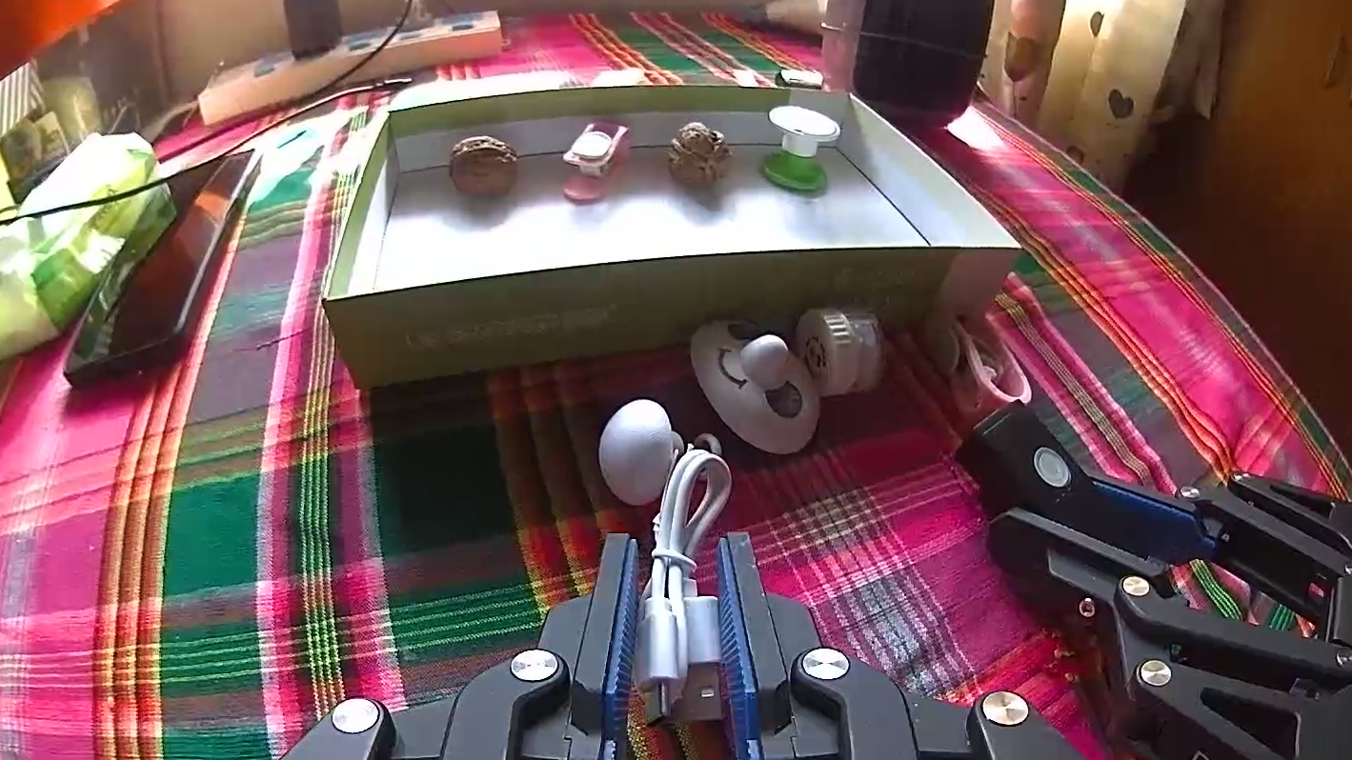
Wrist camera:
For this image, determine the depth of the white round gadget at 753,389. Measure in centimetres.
15.3

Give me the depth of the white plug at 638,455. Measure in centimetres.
13.7

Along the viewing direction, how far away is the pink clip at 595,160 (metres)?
0.225

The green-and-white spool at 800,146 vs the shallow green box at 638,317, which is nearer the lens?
shallow green box

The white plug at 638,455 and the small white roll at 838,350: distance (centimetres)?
6.6

